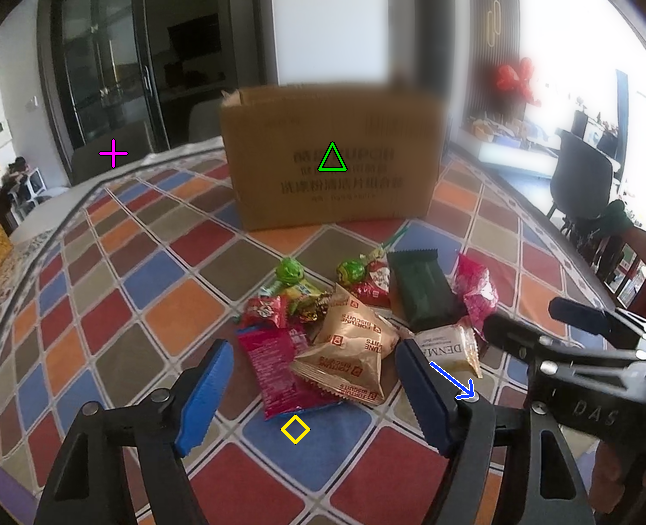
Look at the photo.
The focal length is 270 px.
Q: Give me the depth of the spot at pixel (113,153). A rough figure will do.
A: Approximately 64 centimeters.
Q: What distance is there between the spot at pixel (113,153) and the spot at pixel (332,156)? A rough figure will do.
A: Approximately 86 centimeters.
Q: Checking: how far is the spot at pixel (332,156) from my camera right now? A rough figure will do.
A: Approximately 25 centimeters.
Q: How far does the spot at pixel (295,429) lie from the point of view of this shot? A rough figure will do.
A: Approximately 15 centimeters.
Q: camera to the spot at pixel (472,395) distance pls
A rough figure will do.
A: Approximately 7 centimeters.
